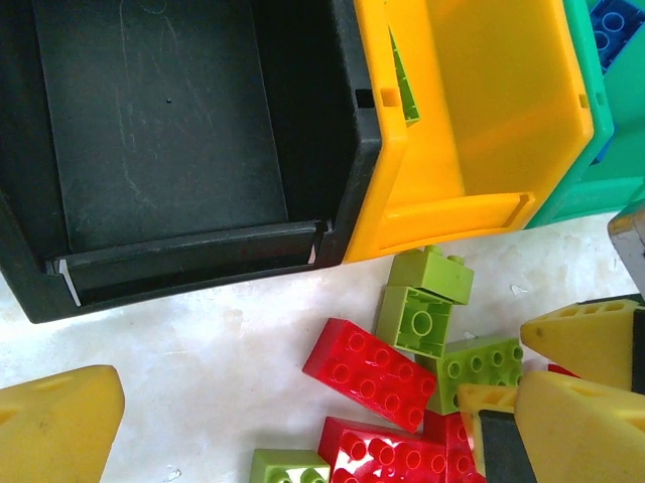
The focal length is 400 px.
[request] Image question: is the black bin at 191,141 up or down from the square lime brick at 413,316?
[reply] Up
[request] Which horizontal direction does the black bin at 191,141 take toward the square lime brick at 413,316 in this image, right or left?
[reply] Right
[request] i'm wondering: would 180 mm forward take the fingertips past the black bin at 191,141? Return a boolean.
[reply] True
